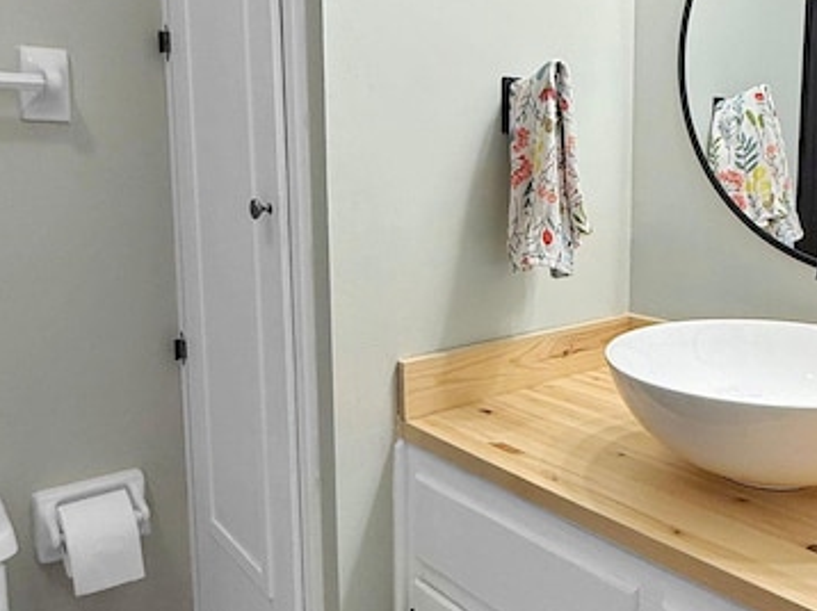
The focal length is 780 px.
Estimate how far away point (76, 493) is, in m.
1.480
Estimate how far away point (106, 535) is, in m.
1.456
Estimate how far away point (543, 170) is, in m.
1.246
